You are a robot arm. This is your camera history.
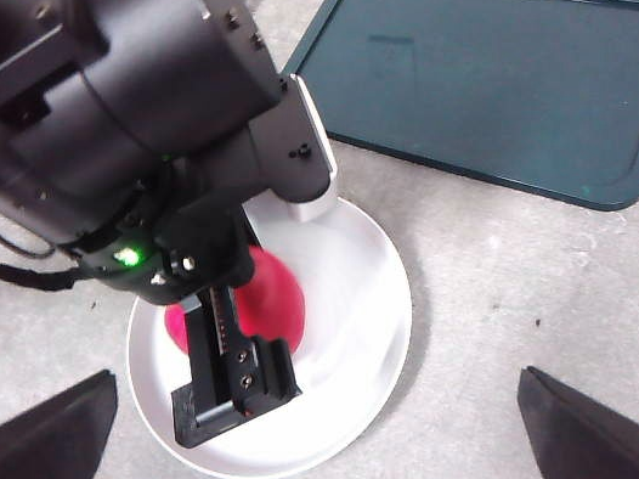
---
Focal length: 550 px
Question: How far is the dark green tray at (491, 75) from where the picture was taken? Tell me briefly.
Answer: It's roughly 385mm from the lens.

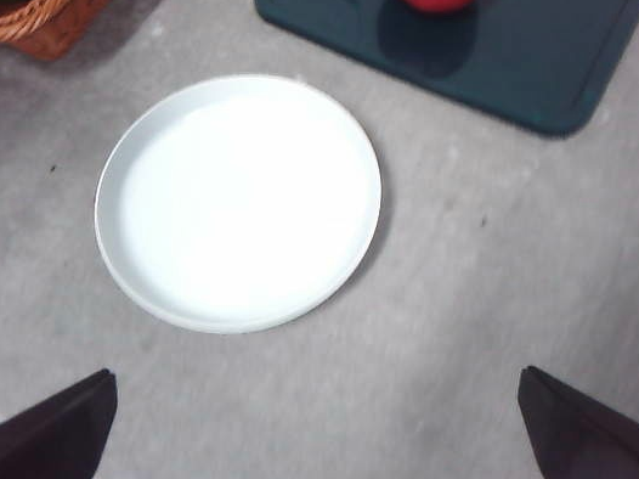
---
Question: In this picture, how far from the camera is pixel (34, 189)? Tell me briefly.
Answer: Approximately 386mm.

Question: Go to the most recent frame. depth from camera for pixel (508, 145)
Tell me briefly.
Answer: It's roughly 378mm from the lens.

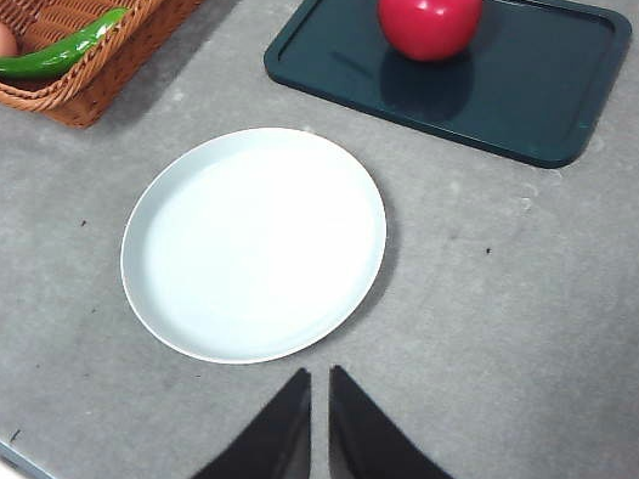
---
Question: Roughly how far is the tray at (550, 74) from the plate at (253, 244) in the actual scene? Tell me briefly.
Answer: Roughly 265mm.

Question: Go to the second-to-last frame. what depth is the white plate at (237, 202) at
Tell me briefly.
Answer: Looks like 367mm.

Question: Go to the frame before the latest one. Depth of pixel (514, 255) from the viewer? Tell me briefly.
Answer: Close to 345mm.

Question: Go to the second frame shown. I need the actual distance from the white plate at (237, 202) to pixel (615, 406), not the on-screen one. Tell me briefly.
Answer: Roughly 257mm.

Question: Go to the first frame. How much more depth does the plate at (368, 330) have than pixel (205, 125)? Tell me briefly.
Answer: Estimated 153mm.

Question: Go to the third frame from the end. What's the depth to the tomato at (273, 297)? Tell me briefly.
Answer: Maybe 299mm.

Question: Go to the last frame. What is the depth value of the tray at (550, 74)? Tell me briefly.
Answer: Looks like 431mm.

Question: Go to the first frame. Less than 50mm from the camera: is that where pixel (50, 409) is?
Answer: No.

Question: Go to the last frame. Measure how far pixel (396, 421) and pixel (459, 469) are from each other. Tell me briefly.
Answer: That's roughly 43mm.

